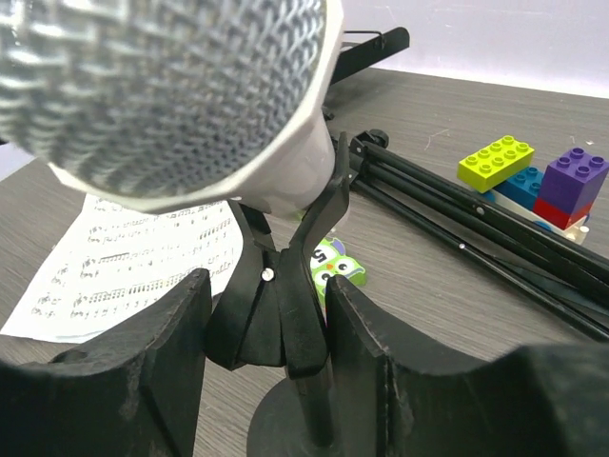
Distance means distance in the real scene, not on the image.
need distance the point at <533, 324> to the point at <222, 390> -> About 10.2 in.
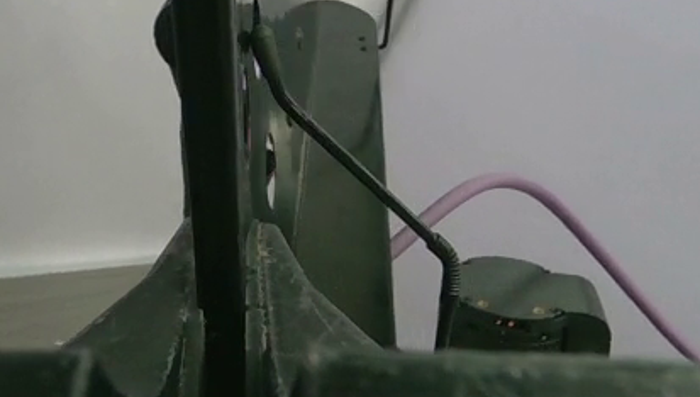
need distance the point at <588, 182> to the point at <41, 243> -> About 23.9 in.
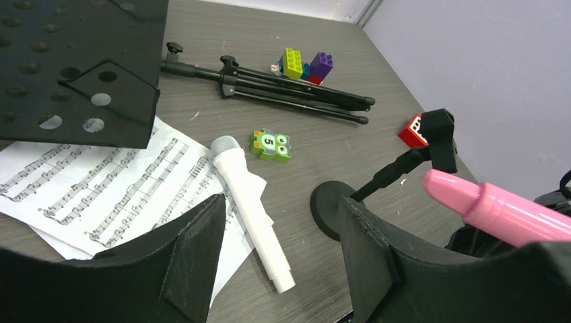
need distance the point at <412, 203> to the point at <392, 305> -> About 22.9 in.
